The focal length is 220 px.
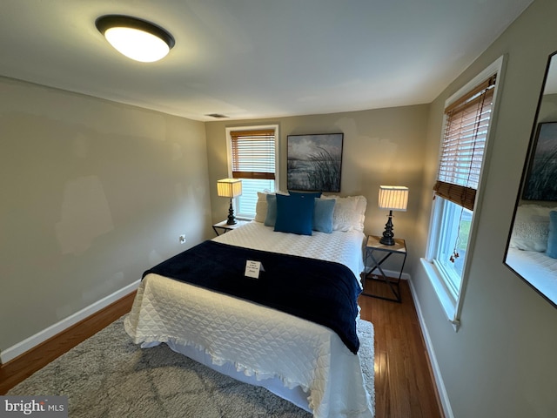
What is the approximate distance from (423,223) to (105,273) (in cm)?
355

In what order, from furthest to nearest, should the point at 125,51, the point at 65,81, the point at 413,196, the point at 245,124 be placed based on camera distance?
1. the point at 245,124
2. the point at 413,196
3. the point at 65,81
4. the point at 125,51

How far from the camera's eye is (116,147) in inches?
93.1

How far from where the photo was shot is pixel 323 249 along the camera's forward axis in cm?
211

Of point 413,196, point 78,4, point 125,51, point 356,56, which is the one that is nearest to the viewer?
point 78,4

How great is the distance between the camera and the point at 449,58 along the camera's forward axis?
1.37 m

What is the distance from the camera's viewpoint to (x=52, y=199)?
192cm

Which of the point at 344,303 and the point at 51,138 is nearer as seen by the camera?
the point at 344,303

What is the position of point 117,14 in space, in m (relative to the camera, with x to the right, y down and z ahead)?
(-0.71, -0.85, 0.94)

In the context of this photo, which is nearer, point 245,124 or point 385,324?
point 385,324

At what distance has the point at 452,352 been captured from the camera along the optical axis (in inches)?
53.6

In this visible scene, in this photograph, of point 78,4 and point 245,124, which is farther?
point 245,124

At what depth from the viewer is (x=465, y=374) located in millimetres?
1185

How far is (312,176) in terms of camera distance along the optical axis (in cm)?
305

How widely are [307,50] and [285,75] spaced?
38cm

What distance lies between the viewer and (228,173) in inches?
143

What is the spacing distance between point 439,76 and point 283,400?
2617 mm

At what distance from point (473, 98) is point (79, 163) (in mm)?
3256

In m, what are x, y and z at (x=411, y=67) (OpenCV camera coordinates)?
(0.92, -0.98, 1.50)

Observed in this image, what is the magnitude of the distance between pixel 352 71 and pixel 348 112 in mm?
1277

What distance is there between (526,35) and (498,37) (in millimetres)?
282

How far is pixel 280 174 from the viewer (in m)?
3.26

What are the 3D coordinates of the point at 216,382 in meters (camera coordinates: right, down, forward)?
(-0.46, 1.28, 1.58)
